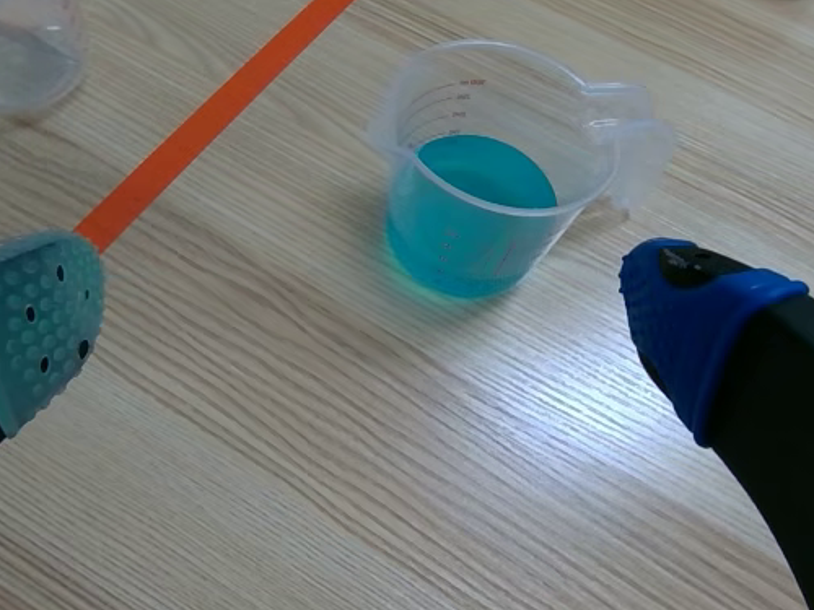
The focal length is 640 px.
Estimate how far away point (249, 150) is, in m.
0.341
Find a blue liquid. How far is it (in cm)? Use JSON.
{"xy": [464, 249], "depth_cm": 26.5}
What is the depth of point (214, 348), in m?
0.288
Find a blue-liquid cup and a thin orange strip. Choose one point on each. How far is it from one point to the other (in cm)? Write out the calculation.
Blue-liquid cup: at (500, 143), depth ≈ 31.1 cm
Thin orange strip: at (113, 215), depth ≈ 31.3 cm
Offset across the image ≈ 19.4 cm
Depth offset = 31.3 - 31.1 = 0.2 cm
Total distance = √(offset across the image² + depth offset²) = √(19.4² + 0.2²) = 19.4 cm
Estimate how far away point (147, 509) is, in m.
0.254
